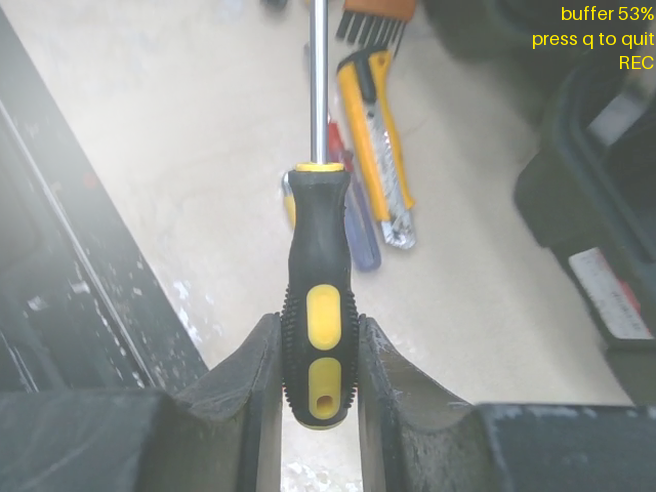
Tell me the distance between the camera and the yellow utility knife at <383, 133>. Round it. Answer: 30 cm
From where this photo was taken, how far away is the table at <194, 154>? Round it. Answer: 31 cm
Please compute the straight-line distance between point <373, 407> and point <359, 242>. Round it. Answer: 20 cm
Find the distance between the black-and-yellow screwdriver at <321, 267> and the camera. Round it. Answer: 12 cm
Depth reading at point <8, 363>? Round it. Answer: 29 cm
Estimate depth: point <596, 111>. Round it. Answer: 20 cm
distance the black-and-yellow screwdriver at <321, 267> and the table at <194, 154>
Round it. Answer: 22 cm
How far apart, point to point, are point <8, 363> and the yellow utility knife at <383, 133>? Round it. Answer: 29 cm
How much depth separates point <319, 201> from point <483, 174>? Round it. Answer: 18 cm
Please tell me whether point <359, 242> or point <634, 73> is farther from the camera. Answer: point <359, 242>
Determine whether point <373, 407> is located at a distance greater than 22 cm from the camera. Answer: no
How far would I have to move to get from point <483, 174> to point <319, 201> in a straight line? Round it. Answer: 22 cm
